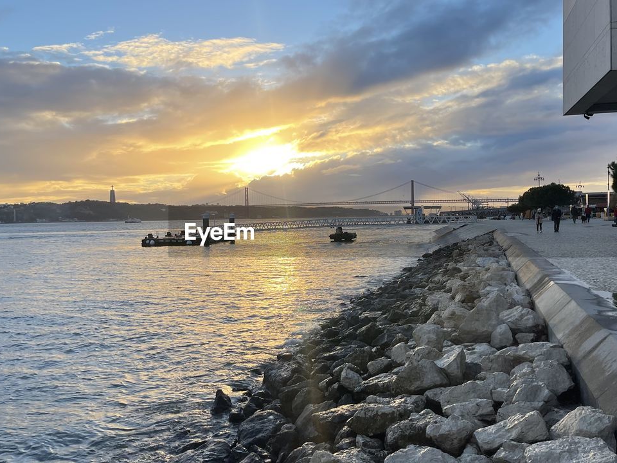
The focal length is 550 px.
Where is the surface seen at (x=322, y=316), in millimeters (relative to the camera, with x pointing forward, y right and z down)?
(13009, 335, 2009)

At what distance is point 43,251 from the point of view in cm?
4845

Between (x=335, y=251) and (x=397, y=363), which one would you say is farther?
(x=335, y=251)

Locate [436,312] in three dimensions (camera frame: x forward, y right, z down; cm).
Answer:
(886, 204, 130)

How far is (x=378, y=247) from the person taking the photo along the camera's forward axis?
43124 mm

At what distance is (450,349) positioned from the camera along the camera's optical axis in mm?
6432

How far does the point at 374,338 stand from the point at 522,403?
14.9 feet

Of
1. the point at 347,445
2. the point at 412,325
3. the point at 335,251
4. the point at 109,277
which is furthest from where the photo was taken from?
the point at 335,251

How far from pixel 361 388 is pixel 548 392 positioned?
203 centimetres

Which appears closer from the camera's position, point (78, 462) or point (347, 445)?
point (347, 445)

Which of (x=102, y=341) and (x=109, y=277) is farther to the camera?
(x=109, y=277)

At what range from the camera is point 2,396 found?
784 cm

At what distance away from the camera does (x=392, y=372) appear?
602 centimetres

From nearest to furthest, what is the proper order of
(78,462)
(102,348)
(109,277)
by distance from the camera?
(78,462)
(102,348)
(109,277)

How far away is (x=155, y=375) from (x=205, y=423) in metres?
2.44

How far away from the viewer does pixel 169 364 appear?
9152 millimetres

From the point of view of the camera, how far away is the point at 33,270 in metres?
29.5

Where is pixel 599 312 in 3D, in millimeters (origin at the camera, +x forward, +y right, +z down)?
(5751, 2989, 829)

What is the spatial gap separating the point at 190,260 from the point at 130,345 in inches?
1010

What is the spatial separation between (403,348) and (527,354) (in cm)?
176

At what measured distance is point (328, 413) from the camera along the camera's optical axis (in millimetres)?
5243

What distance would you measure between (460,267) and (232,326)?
271 inches

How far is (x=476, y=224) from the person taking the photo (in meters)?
60.1
